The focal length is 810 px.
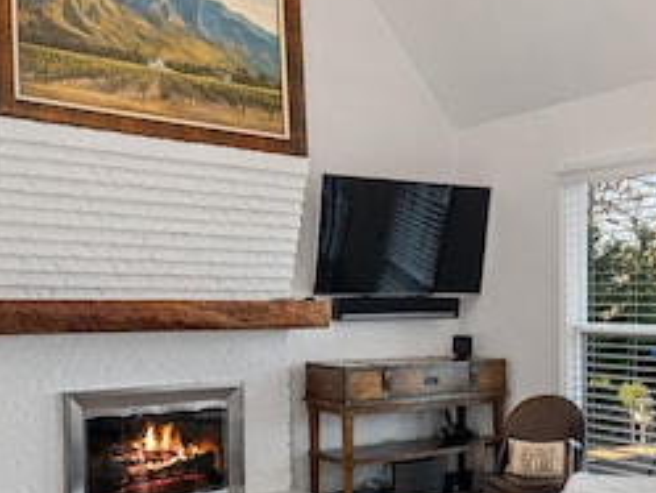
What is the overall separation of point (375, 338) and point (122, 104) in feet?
6.85

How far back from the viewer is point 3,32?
12.2 feet

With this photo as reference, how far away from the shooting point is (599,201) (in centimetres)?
467

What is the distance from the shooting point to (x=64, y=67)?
12.6 ft

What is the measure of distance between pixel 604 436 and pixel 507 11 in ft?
8.04

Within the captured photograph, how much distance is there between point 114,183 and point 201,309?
0.74 meters

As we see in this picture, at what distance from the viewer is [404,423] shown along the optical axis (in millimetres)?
5031

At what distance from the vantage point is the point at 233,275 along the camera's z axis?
4424 millimetres

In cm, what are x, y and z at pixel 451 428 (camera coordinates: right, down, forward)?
(79, 116, 501)

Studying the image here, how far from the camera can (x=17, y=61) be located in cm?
372

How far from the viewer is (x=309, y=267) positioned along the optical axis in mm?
4855

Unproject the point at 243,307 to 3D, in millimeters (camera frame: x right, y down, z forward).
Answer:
(-437, 330, 4232)

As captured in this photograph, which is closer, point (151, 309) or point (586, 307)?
point (151, 309)

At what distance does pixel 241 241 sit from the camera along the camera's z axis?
14.4ft

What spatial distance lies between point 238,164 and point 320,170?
0.80 meters

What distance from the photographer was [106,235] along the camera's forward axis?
13.0 ft

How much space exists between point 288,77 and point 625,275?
7.14ft

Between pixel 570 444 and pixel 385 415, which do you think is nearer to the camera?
pixel 570 444

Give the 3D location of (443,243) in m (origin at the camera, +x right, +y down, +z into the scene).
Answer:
(0.73, 0.00, 5.05)

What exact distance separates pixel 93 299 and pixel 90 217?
398 millimetres
